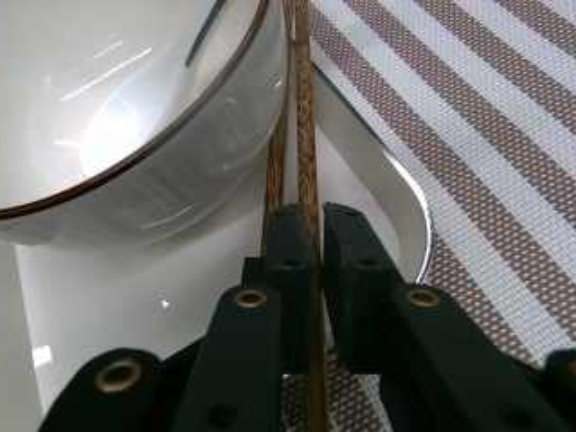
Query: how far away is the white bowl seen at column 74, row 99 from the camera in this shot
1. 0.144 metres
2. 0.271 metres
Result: 1.
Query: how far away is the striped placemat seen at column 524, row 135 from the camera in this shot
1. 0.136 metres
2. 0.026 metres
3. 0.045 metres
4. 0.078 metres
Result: 1.
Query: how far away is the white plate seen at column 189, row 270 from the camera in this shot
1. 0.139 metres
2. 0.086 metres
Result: 1.
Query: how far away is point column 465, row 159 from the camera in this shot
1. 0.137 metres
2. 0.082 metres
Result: 1.
